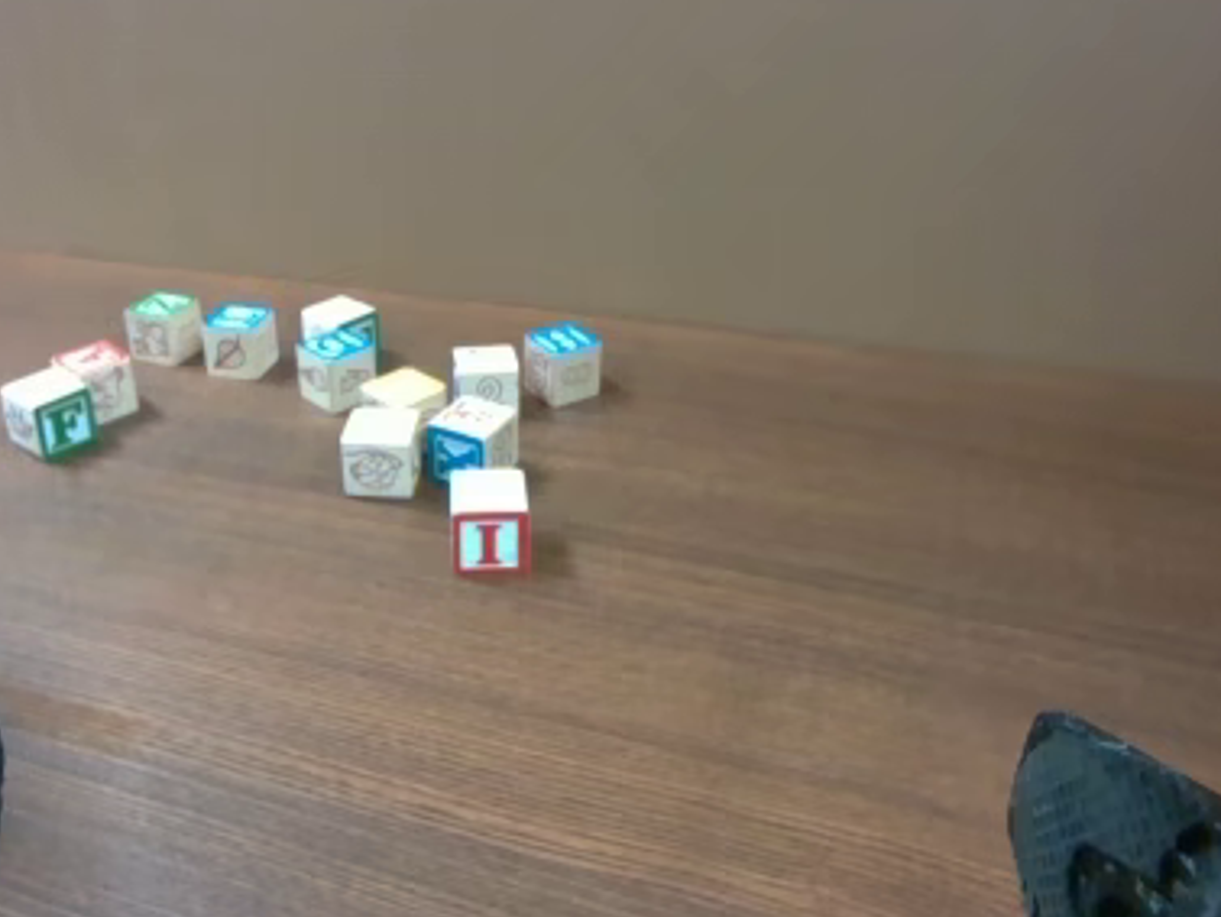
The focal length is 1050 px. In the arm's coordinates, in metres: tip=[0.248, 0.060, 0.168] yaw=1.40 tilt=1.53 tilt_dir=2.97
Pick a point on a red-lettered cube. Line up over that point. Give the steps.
Red-lettered cube: pixel (490, 539)
Spot straight below the gripper: below the image
Gap right in the image ≈ -0.008 m
Gap up in the image ≈ 0.265 m
Image right, in the arm's axes = (cos(yaw), sin(yaw)) = (cos(1.40), sin(1.40)) = (0.170, 0.985)
Image up, in the arm's axes = (-sin(yaw), cos(yaw)) = (-0.985, 0.170)
Move = gap right * image right + gap up * image up = -0.008 * (0.170, 0.985) + 0.265 * (-0.985, 0.170) = (-0.262, 0.037) m
Goal = tip + move = (0.248, 0.060) + (-0.262, 0.037) = (-0.014, 0.097) m
Distance to move = sqrt((-0.262)^2 + 0.037^2) = 0.265 m
Lined up already (within 0.02 m)? 0.265 >= 0.02, so no
